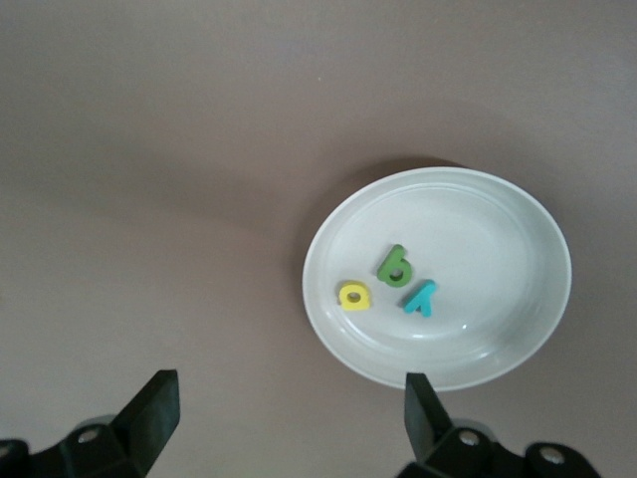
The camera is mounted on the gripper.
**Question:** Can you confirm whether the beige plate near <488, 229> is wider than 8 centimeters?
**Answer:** yep

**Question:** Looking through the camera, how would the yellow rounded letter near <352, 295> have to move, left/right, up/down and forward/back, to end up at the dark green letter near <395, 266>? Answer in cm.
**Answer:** 3.2 centimeters right, then 2.6 centimeters up, then 2.5 centimeters back

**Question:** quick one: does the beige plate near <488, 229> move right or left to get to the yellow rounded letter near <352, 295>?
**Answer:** left

